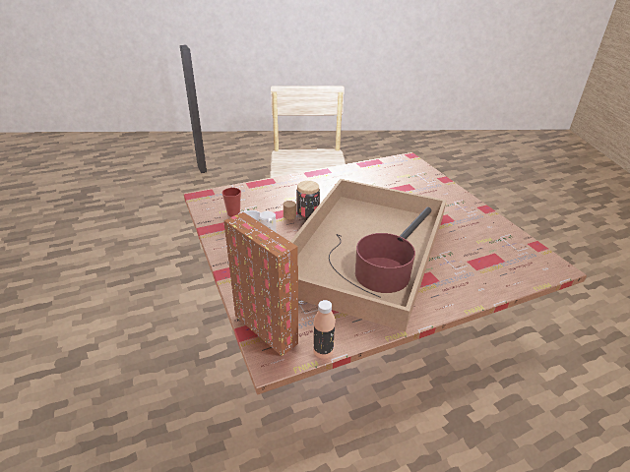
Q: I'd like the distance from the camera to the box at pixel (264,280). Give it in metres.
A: Approx. 0.99 meters
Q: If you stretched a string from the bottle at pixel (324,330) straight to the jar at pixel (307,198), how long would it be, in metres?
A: Approx. 0.63 meters
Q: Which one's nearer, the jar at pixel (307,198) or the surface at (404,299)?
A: The surface at (404,299)
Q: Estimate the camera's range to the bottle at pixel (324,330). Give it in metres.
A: Approx. 1.03 meters
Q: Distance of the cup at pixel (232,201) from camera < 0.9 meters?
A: No
